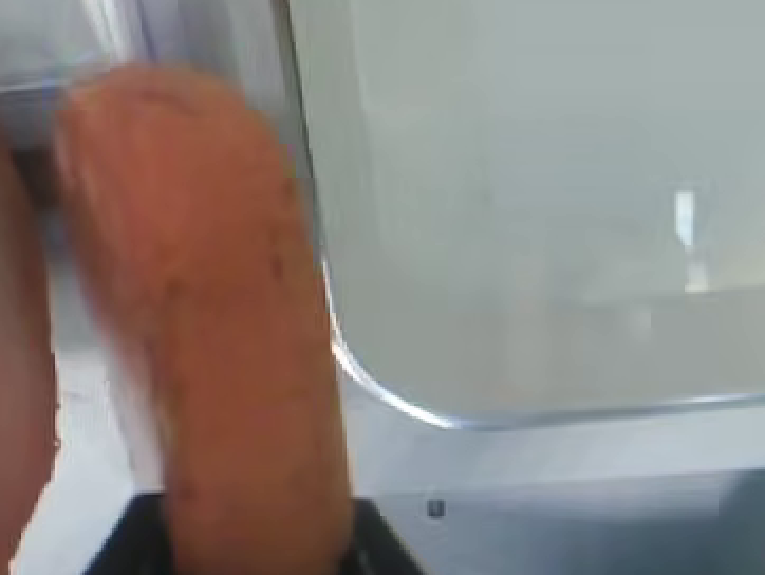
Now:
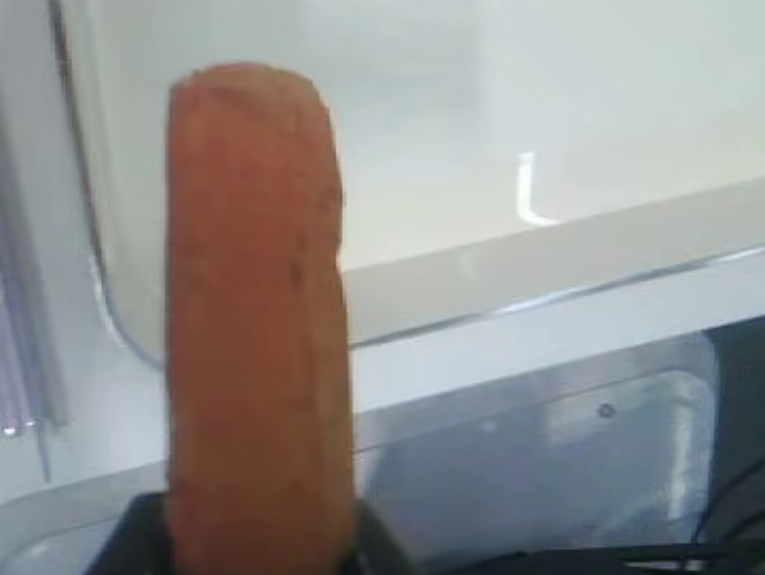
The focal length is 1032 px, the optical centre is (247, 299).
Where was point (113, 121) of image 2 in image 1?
[368, 80]
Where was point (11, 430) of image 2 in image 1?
hidden
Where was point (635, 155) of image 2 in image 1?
out of view
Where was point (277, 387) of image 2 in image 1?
moved
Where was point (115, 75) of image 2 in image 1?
[373, 19]
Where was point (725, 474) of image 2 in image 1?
out of view
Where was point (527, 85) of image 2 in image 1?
out of view
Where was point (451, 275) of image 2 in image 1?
out of view
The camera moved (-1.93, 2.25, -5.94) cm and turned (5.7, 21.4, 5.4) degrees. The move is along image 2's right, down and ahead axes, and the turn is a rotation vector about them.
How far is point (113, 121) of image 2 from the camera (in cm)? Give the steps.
Same point in image 1: (368, 80)
Lens distortion: small
With the camera's turn undone = (368, 80) rotated by (-5.7, -21.4, -5.4) degrees = (-39, 190)
Disparity in x = -39 − 113 = -152 px
Pixels from centre = -39 − 247 = -286 px
Depth = (focal length × move right − pixels from centre × move ahead) ÷ disparity = (1032 × (-1.93) − (-286) × (-5.94)) ÷ (-152) = (-1991.76 − 1698.84) ÷ (-152) = -3690.6 ÷ (-152) = 24.3 cm
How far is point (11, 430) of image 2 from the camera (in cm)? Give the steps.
Same point in image 1: hidden, so can't triangulate
Depth by eye ≈ 26.8 cm
